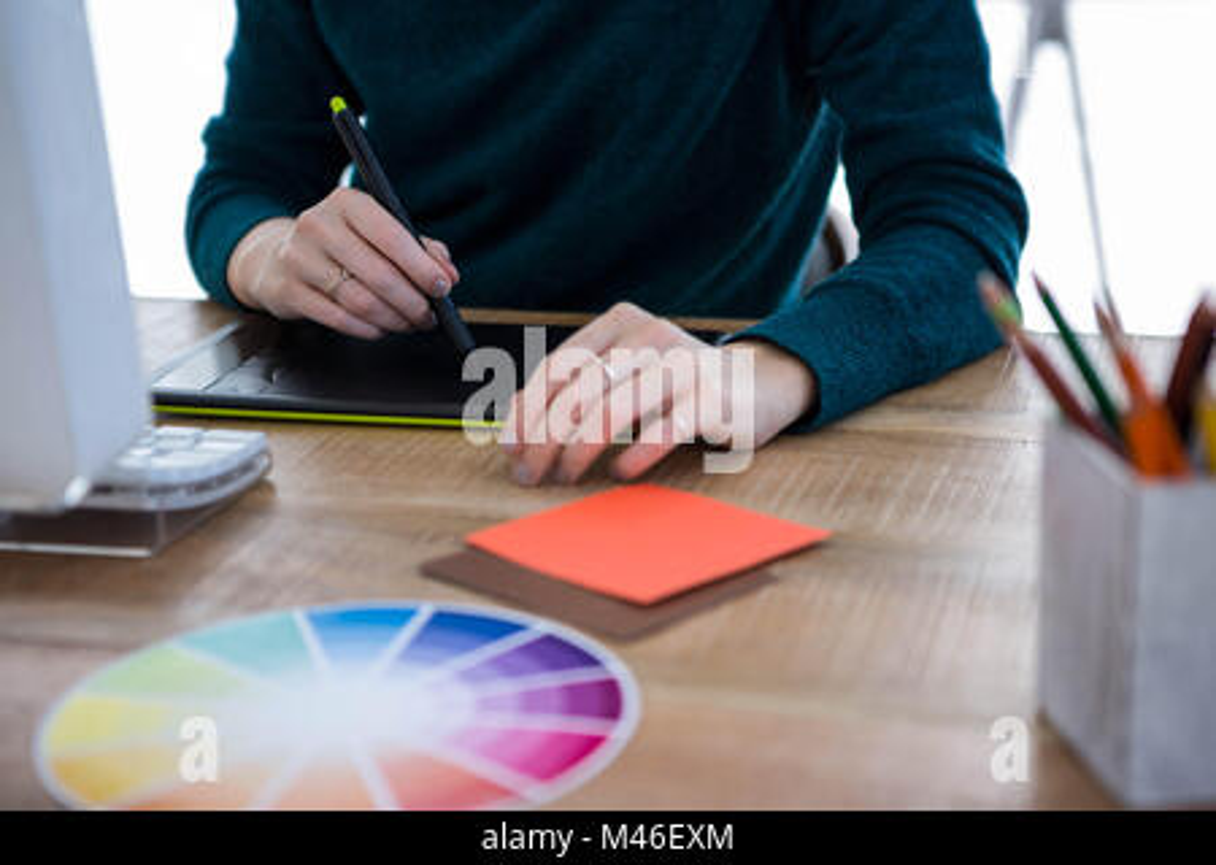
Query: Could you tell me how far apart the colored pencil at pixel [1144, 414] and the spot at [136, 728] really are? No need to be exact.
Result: 35 centimeters
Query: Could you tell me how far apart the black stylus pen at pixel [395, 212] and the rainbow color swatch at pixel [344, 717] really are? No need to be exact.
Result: 46 centimeters
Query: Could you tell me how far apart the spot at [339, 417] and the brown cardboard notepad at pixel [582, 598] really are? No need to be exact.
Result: 26 centimeters
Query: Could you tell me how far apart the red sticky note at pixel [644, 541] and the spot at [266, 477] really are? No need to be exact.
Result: 19 centimeters
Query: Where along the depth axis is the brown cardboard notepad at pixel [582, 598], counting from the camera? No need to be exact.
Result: 83 centimeters
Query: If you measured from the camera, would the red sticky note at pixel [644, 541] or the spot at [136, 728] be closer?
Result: the spot at [136, 728]
